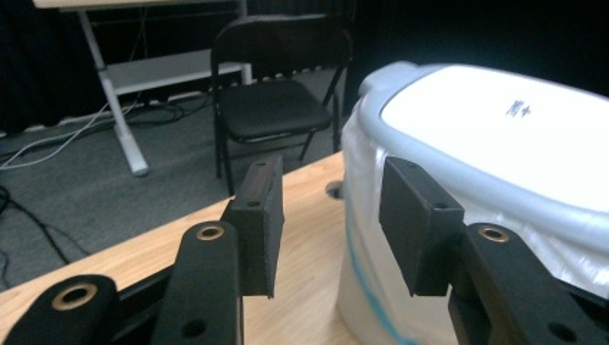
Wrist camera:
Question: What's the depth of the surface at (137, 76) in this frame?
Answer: around 5.2 feet

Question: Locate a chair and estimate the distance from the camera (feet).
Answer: (277, 108), 3.6 feet

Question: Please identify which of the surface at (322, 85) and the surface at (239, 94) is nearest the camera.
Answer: the surface at (239, 94)

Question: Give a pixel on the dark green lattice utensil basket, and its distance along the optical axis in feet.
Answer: not visible

